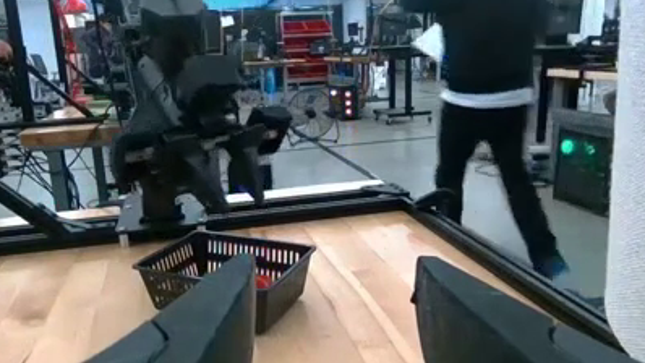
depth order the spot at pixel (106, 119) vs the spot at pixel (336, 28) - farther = spot at pixel (336, 28)
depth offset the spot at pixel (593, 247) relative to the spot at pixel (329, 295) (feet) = 7.5
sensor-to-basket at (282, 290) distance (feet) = 1.7
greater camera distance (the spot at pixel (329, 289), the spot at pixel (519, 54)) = spot at pixel (519, 54)
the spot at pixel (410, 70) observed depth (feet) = 16.9
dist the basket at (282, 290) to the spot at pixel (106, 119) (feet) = 5.7
